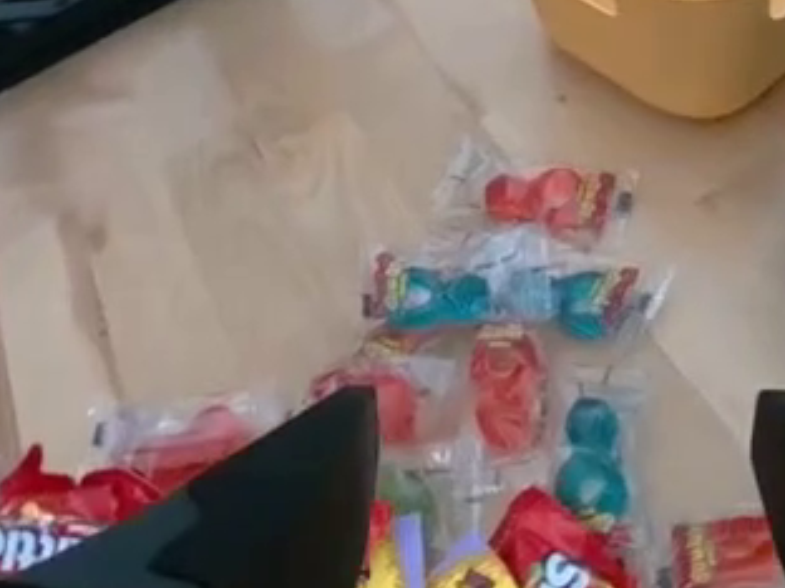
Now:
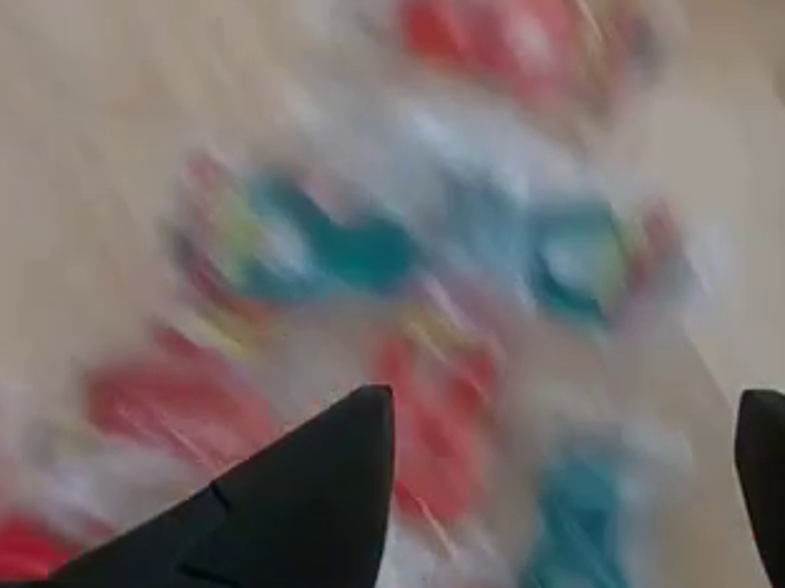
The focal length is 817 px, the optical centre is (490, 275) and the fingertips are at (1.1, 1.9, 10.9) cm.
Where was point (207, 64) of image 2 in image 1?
[385, 226]
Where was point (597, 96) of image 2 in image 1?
[597, 223]
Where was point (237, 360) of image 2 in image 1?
[395, 361]
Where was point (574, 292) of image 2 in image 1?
[582, 315]
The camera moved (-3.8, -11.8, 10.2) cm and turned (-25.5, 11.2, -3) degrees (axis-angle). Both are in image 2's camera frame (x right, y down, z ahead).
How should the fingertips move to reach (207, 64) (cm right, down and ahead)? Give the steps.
Match in image 1: (385, 226)
Lens distortion: small
Corrected for the turn = (385, 226) rotated by (25.5, -11.2, 3) degrees = (199, -203)
Parallax in y = -203 - 64 = -267 px
Pixels from centre = -203 - 275 = -478 px
Depth = (focal length * move down - pixels from centre * move ahead) / parallax = (817 * (-11.8) - (-478) * 10.2) / (-267) = (-9640.6 - (-4875.6)) / (-267) = -4765 / (-267) = 17.8 cm
Right of the camera = (x - centre x) * depth / focal length = (207 - 490) * 17.8 / 817 = -6.2 cm
Down from the camera = (y - centre y) * depth / focal length = (64 - 275) * 17.8 / 817 = -4.6 cm
From the fingertips = (right, down, depth) - fingertips = (-6.2, -4.6, 17.8) - (1.1, 1.9, 10.9) = (-7.3, -6.5, 6.9) cm
Between the fingers? no
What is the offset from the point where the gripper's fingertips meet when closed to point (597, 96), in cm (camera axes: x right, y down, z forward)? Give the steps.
Match in image 1: (597, 223)
Lens distortion: small
Corrected for the turn = (597, 223) rotated by (25.5, -11.2, 3) degrees = (451, -177)
Parallax in y = -177 - 96 = -273 px
Pixels from centre = -177 - 275 = -452 px
Depth = (focal length * move down - pixels from centre * move ahead) / parallax = (817 * (-11.8) - (-452) * 10.2) / (-273) = (-9640.6 - (-4610.4)) / (-273) = -5030.2 / (-273) = 18.4 cm
Right of the camera = (x - centre x) * depth / focal length = (597 - 490) * 18.4 / 817 = 2.4 cm
Down from the camera = (y - centre y) * depth / focal length = (96 - 275) * 18.4 / 817 = -4.0 cm
From the fingertips = (right, down, depth) - fingertips = (2.4, -4.0, 18.4) - (1.1, 1.9, 10.9) = (1.3, -5.9, 7.5) cm
Between the fingers? no
